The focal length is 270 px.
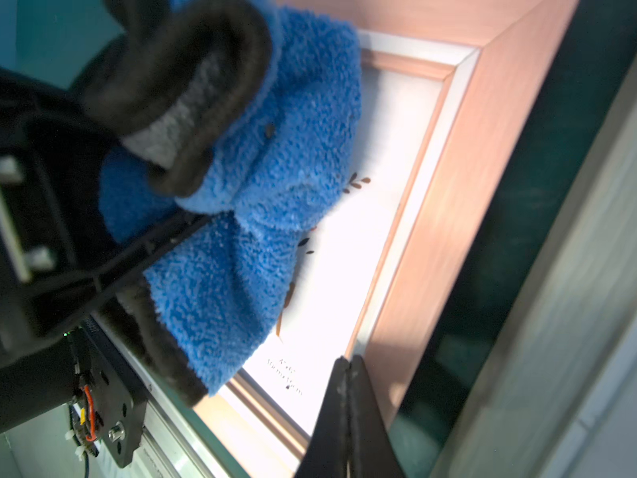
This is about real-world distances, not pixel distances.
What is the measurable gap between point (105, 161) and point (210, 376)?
0.064 m

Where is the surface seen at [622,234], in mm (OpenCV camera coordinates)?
(77, -1, 62)

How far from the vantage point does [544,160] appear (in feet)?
0.248

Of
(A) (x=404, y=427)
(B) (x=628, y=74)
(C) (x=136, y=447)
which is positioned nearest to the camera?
(B) (x=628, y=74)

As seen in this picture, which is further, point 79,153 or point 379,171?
point 379,171

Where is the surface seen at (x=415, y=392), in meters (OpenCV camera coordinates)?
(0.037, 0.054, 0.100)

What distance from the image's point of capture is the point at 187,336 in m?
0.084

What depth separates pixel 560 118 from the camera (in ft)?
0.239

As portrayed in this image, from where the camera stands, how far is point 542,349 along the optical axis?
7.3 cm

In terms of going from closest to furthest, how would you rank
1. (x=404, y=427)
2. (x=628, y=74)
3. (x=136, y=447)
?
(x=628, y=74)
(x=404, y=427)
(x=136, y=447)

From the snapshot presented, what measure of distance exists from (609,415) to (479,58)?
98mm

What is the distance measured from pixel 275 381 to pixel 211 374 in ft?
0.166

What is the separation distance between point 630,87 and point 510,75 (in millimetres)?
30

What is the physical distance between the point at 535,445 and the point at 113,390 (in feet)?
0.875

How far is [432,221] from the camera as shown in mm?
82

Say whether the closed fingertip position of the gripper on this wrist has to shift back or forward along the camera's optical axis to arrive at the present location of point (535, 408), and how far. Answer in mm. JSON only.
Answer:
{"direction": "back", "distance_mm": 21}

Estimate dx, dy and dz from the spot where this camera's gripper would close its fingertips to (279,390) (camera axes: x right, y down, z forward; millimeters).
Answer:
(-26, 18, 34)

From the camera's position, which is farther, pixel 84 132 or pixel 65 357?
pixel 65 357

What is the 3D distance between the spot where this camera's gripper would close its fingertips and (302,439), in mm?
47

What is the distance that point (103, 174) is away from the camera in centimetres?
7.0

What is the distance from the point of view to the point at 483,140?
0.072m

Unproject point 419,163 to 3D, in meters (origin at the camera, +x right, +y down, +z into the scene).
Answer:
(0.033, -0.023, 0.084)

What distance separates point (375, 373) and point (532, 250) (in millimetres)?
64

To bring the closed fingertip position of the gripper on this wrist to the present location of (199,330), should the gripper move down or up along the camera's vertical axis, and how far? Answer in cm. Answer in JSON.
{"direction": "up", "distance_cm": 2.2}

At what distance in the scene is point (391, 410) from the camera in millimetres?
92

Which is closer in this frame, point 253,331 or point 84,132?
point 84,132

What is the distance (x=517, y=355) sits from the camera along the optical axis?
7.7 cm
